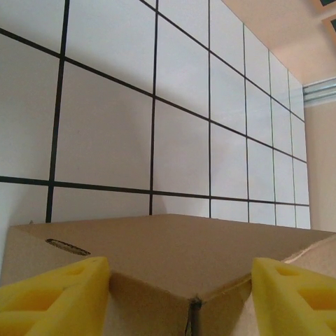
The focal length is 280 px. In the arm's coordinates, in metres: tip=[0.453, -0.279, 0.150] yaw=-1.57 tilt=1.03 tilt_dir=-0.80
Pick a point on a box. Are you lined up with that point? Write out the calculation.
Box: at (176, 245)
Spot straight below the gripper: (178, 270)
Offset right in the image ≈ 0.034 m
Offset up in the image ≈ 0.004 m
Image right, in the arm's axes = (cos(yaw), sin(yaw)) = (cos(-1.57), sin(-1.57)) = (0.001, -1.000)
Image up, in the arm's axes = (-sin(yaw), cos(yaw)) = (1.000, 0.001)
Move = offset right × image right + offset up × image up = 0.034 × (0.001, -1.000) + 0.004 × (1.000, 0.001) = (0.004, -0.034) m
New position = tip + move = (0.453, -0.279) + (0.004, -0.034) = (0.457, -0.313) m
Length of the move = √(0.004² + (-0.034)²) = 0.034 m
Lined up (within 0.02 m)? 0.034 ≥ 0.02, so no
